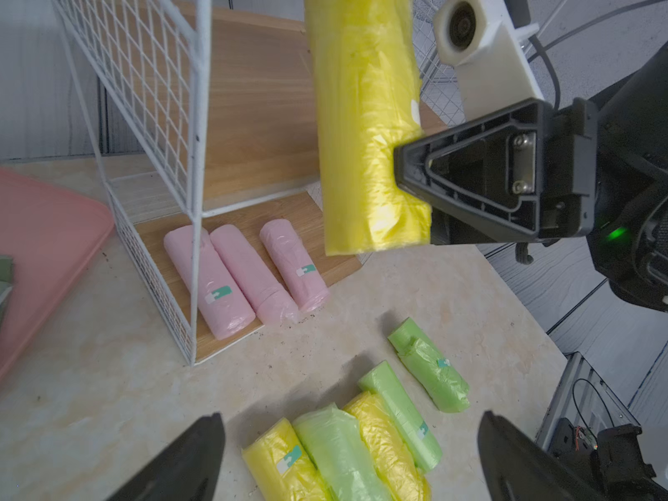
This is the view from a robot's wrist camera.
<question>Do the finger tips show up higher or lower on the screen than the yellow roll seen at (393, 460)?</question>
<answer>Higher</answer>
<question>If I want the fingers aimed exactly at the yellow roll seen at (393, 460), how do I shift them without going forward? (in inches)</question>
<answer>Right by 2.2 inches / down by 9.3 inches</answer>
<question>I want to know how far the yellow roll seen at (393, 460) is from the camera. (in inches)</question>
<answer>Approx. 12.4 inches</answer>
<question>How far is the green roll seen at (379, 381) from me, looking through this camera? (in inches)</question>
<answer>Approx. 14.4 inches</answer>
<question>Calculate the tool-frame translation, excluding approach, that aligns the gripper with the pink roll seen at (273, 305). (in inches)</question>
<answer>Left by 3.2 inches / down by 3.9 inches</answer>
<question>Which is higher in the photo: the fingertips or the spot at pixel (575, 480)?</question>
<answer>The fingertips</answer>
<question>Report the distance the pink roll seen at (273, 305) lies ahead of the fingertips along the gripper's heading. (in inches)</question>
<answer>Approx. 8.4 inches</answer>
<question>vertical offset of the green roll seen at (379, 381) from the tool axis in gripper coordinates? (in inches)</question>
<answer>Down by 8.0 inches</answer>
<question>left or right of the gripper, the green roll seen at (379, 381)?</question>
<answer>Right</answer>
